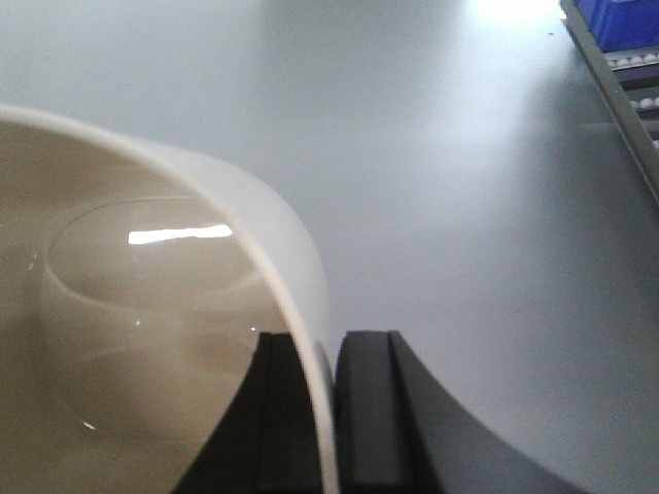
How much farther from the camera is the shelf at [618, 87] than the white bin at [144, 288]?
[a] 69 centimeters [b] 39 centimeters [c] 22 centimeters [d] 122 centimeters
d

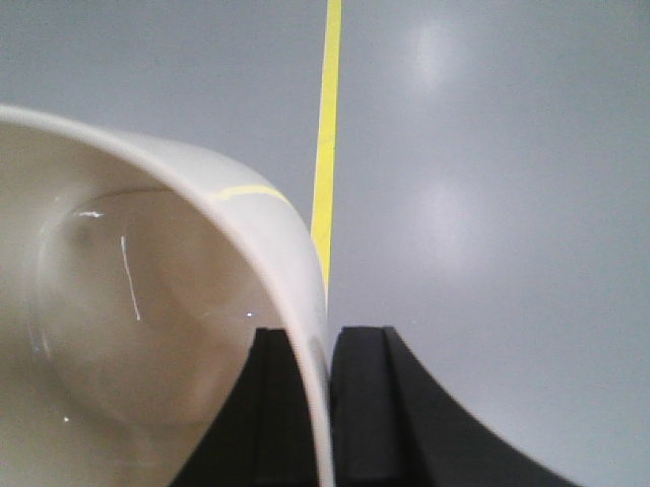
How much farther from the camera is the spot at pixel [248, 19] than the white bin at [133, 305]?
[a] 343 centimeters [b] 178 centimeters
b

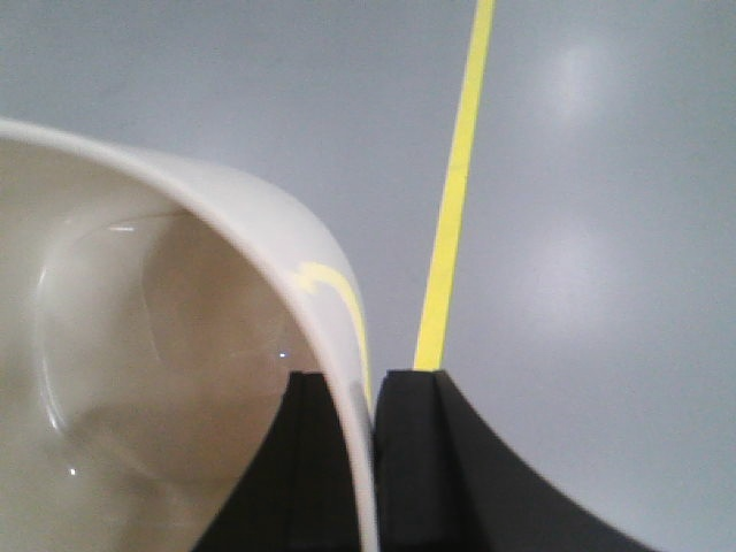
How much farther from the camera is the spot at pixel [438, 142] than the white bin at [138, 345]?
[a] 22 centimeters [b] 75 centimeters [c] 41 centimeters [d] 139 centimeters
d

